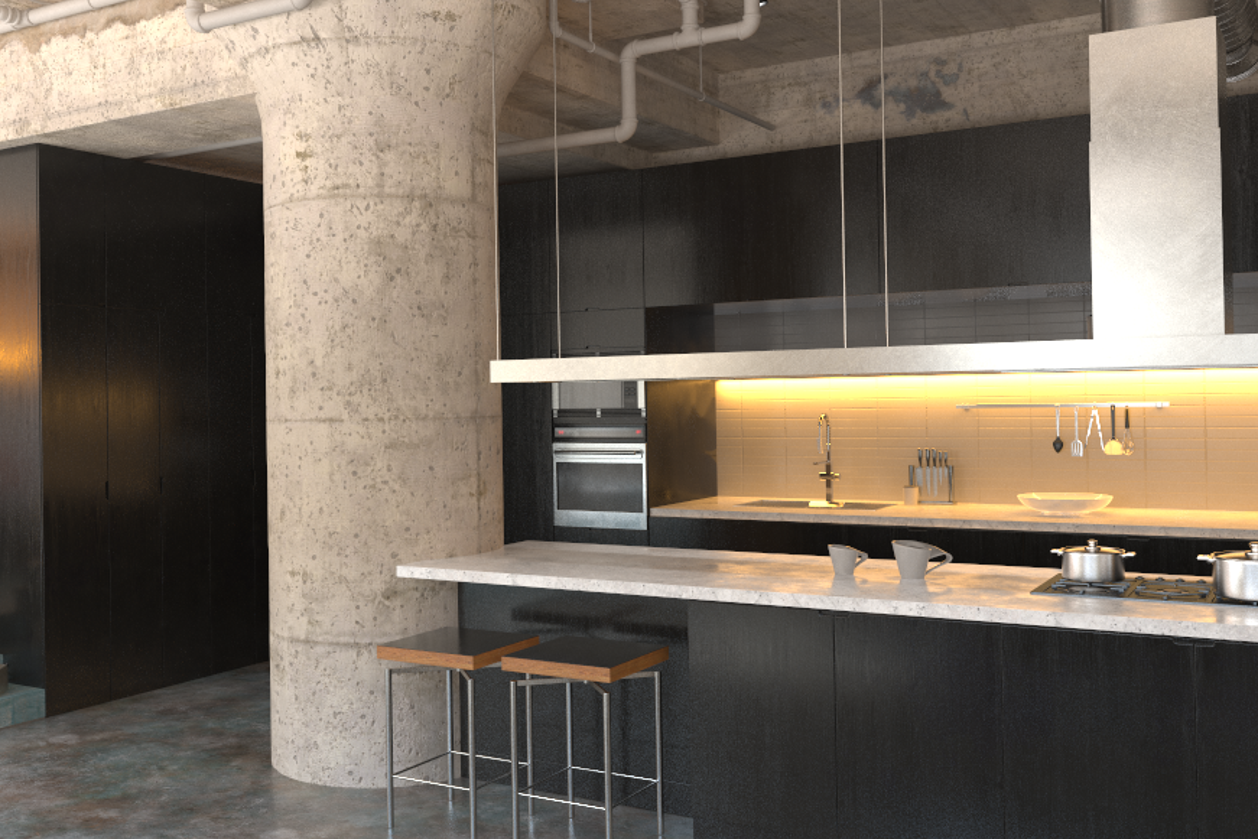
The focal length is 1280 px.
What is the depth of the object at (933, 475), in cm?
774.9
